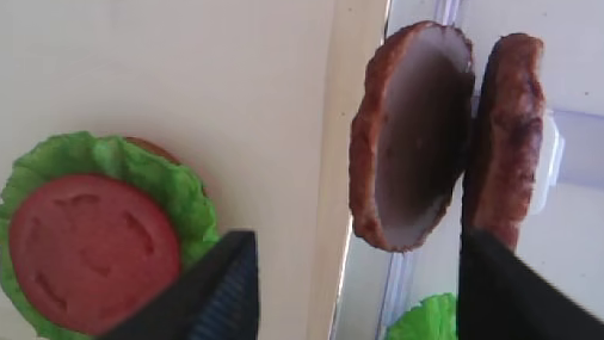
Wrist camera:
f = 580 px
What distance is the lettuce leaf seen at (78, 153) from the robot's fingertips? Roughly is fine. Approx. 20 centimetres.
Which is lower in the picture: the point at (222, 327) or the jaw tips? The point at (222, 327).
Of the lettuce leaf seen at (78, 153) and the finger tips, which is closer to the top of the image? The lettuce leaf seen at (78, 153).
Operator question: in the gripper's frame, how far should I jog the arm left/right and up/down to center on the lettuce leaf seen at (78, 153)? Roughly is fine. 13 centimetres to the left and 3 centimetres down.
